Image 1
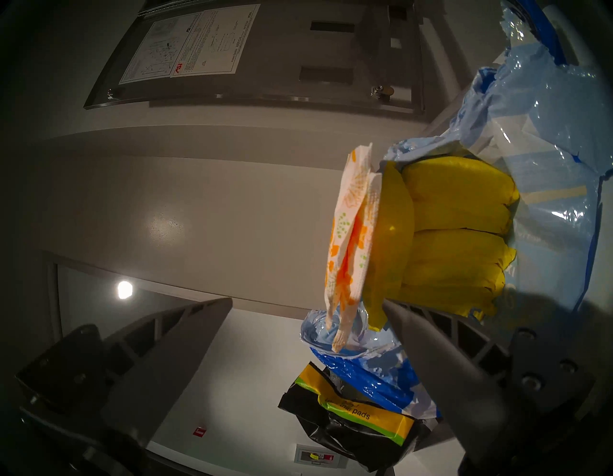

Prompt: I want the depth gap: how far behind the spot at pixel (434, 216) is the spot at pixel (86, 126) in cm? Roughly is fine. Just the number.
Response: 33

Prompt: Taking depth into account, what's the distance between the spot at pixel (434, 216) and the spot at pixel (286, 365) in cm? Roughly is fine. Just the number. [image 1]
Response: 257

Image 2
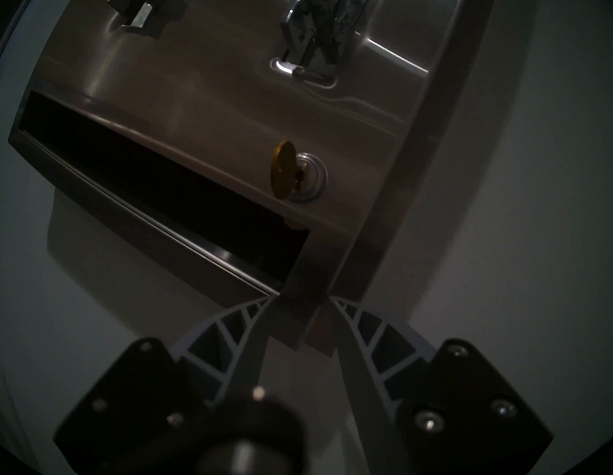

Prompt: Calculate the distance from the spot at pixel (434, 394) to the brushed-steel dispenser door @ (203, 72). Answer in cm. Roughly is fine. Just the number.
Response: 18

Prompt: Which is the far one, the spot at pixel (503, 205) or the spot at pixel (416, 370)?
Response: spot at pixel (503, 205)

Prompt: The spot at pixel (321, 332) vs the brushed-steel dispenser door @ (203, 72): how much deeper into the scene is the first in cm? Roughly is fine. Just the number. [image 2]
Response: 3

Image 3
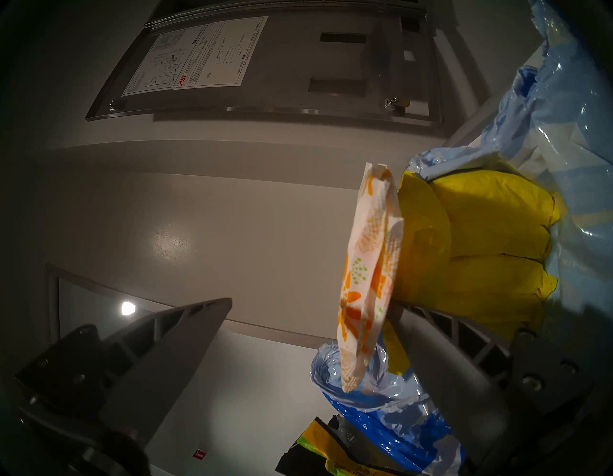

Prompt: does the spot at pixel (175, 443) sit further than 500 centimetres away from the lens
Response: No

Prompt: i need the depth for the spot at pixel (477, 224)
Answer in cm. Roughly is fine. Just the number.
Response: 12

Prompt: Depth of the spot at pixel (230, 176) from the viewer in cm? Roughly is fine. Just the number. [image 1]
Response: 74

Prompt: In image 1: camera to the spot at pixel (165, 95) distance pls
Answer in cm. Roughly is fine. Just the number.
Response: 37

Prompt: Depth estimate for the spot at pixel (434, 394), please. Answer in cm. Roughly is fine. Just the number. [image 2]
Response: 6

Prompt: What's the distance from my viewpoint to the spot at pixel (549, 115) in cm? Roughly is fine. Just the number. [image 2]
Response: 14

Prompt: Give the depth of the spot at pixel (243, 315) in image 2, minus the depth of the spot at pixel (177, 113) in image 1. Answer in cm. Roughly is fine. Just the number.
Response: -36

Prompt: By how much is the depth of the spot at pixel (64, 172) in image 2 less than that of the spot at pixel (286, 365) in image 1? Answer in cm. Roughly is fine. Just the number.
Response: 218

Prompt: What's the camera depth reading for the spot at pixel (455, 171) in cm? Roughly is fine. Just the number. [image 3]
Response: 13

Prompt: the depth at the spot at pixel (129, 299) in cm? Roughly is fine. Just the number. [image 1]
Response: 177

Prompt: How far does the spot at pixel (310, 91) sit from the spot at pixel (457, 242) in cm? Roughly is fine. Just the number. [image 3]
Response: 33

